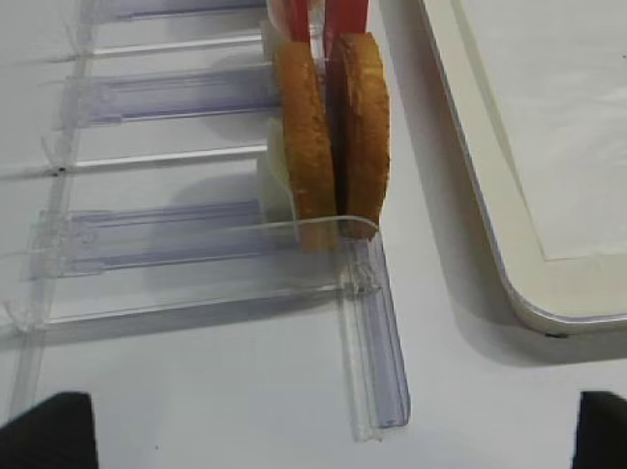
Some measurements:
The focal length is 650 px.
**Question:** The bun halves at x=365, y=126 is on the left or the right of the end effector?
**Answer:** right

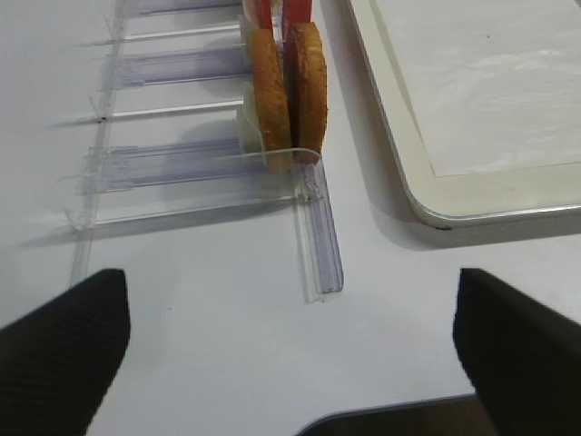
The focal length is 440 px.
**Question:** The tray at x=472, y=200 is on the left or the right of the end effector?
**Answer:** right

